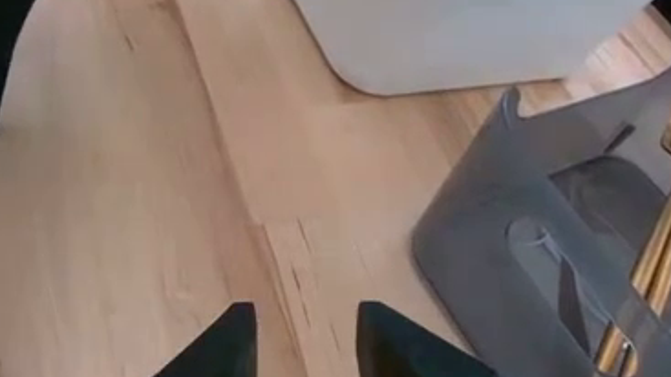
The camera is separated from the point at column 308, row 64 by 325 mm.
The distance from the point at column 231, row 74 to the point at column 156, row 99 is 45 mm.
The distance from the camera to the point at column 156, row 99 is 271 mm.
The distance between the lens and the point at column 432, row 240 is 253 mm.
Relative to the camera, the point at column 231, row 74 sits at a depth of 300 mm.
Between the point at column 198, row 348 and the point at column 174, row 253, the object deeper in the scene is the point at column 174, row 253.
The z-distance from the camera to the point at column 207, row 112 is 277 mm.
